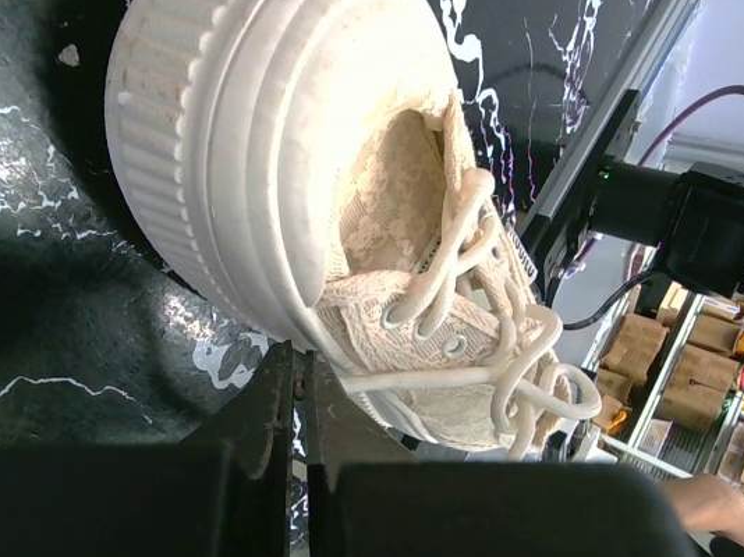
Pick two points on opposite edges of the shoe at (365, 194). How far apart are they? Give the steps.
Physical size ≈ 9.4 cm
Edges: (180, 275), (471, 149)
Apparent size = √((471 - 180)² + (275 - 149)²) = 317 px
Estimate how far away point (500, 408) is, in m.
0.18
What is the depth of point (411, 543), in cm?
3.1
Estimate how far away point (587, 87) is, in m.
0.40
